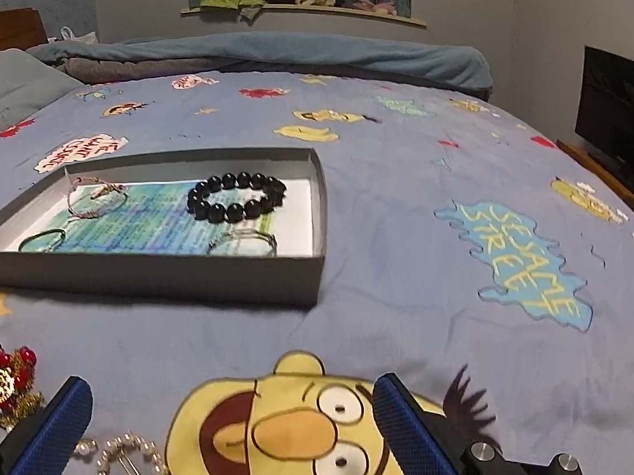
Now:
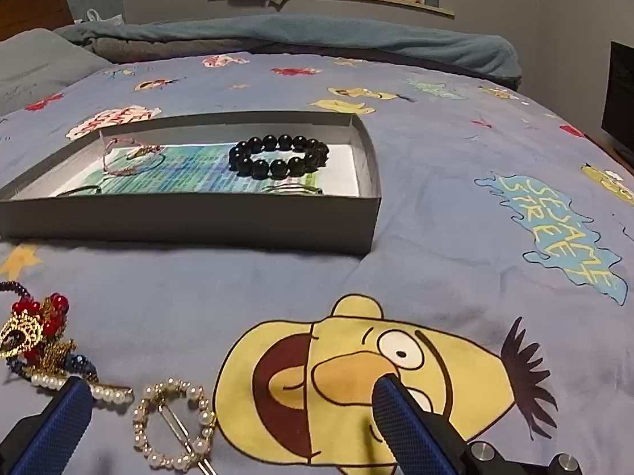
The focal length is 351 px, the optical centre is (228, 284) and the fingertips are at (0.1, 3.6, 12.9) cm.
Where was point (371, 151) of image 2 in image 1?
[325, 195]
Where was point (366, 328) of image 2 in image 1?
[307, 385]
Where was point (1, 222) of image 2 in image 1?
out of view
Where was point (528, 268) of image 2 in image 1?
[482, 307]
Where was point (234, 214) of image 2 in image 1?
[186, 272]
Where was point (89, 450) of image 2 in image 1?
out of view
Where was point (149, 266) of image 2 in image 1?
[109, 321]
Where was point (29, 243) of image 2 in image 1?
out of view
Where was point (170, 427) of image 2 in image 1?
out of view
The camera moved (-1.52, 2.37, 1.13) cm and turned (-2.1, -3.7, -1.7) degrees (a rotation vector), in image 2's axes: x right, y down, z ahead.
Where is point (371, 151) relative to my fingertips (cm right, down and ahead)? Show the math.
Match in image 1: (325, 195)
Lens distortion: too large to triangulate
Depth by eye ≈ 21.4 cm
Right of the camera ≈ 9.9 cm
Down from the camera ≈ -9.1 cm
From the fingertips = (right, down, depth) - fingertips = (9.9, -9.1, 21.4) - (0.1, 3.6, 12.9) = (9.8, -12.7, 8.5) cm
Is that point where the fingertips would close? no
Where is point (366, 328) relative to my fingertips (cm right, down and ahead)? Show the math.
Match in image 1: (307, 385)
Lens distortion: small
With the camera's turn undone = (307, 385) rotated by (2.1, 3.7, 1.7) degrees = (327, 375)
Parallax in y = 375 - 328 = 47 px
Pixels from centre = 375 - 284 = 91 px
Depth = (focal length · move down - pixels from centre · move ahead) / parallax = (351 · 2.37 - 91 · 1.13) / 47 = (831.87 - 102.83) / 47 = 729.04 / 47 = 15.5 cm
Right of the camera ≈ 6.5 cm
Down from the camera ≈ 2.1 cm
From the fingertips = (right, down, depth) - fingertips = (6.5, 2.1, 15.5) - (0.1, 3.6, 12.9) = (6.4, -1.5, 2.6) cm
Is that point where the fingertips would close? no
